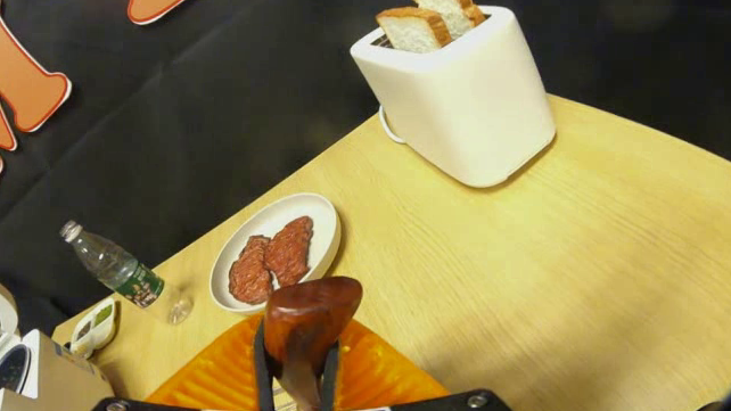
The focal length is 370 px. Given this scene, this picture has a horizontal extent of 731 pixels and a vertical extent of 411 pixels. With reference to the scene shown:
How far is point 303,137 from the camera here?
63.2cm

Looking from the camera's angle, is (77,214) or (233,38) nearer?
(233,38)

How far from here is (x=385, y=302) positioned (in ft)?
1.06

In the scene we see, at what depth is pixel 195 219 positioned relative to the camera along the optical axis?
0.65 metres

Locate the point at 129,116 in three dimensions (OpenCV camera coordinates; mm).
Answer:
(-396, -162, 502)

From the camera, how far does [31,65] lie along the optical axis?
0.37 metres

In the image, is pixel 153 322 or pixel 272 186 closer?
pixel 153 322

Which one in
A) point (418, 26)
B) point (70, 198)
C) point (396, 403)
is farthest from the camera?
point (70, 198)

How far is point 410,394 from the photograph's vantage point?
0.09 metres

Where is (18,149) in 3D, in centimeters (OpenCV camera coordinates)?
(-63.7, -8.9, 43.9)

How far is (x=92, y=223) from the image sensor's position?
580 millimetres

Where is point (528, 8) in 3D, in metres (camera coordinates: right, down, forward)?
(0.343, -0.403, 0.558)

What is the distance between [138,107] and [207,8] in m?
0.23

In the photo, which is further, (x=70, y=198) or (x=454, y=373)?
(x=70, y=198)

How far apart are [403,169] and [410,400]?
388 mm

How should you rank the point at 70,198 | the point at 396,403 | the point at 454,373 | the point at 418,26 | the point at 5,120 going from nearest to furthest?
the point at 396,403 < the point at 454,373 < the point at 418,26 < the point at 5,120 < the point at 70,198

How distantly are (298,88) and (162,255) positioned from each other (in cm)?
48.0

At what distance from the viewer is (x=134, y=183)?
0.57 meters

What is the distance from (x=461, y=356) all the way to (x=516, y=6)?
27.01 inches

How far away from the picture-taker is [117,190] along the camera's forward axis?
0.56m

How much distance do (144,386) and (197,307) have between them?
16.0 centimetres

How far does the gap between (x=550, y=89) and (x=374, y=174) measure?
1.660 ft

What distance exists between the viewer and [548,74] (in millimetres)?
664
